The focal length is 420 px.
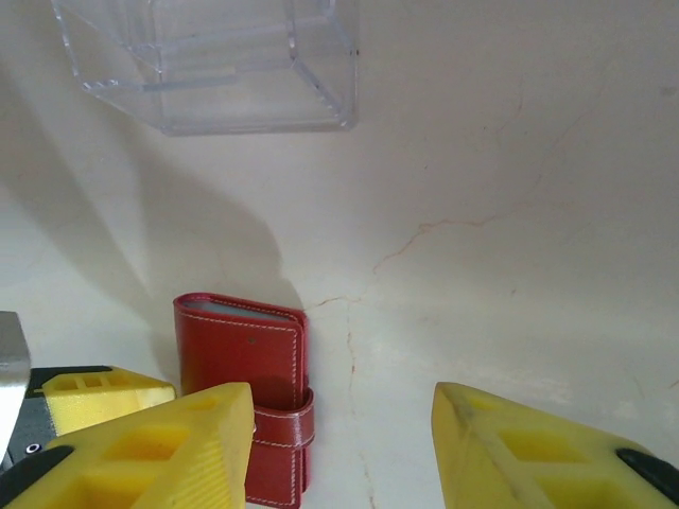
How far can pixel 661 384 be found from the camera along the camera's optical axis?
0.14 meters

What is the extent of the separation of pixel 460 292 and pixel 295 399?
0.09 m

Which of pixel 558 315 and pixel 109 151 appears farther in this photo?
pixel 109 151

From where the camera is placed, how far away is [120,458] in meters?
0.06

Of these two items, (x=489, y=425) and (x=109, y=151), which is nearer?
(x=489, y=425)

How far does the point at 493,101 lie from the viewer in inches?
5.78

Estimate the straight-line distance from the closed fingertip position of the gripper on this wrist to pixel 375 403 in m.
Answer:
0.11

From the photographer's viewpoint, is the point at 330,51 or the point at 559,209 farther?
the point at 330,51

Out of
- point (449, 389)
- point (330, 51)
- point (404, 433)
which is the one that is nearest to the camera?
point (449, 389)

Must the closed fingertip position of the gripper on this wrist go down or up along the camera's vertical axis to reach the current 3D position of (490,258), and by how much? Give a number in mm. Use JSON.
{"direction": "up", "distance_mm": 32}

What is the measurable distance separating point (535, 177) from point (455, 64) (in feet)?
0.16

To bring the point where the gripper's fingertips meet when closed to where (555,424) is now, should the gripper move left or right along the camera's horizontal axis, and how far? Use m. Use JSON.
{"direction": "right", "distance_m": 0.036}

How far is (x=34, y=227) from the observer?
0.28m

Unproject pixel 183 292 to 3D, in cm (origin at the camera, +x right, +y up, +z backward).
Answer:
(-8.6, -2.1, -23.1)

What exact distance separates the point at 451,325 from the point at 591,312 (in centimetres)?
5.1

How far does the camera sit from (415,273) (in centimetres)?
17.3

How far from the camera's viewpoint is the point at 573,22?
0.434ft

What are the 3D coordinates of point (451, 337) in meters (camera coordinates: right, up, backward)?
(0.047, -0.035, -0.173)

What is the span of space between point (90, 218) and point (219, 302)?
10.4cm

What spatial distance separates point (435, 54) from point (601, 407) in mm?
145

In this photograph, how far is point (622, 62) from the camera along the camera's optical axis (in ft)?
0.42

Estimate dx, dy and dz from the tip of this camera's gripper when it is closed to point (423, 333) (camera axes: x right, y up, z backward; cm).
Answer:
(3.5, 0.0, -8.3)

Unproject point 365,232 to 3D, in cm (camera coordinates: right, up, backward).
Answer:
(1.2, 0.9, -17.8)

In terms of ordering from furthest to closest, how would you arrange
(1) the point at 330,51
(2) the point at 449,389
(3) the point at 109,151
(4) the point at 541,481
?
(3) the point at 109,151 > (1) the point at 330,51 > (2) the point at 449,389 > (4) the point at 541,481

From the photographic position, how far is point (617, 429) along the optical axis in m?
0.15

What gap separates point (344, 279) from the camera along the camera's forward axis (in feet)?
0.61
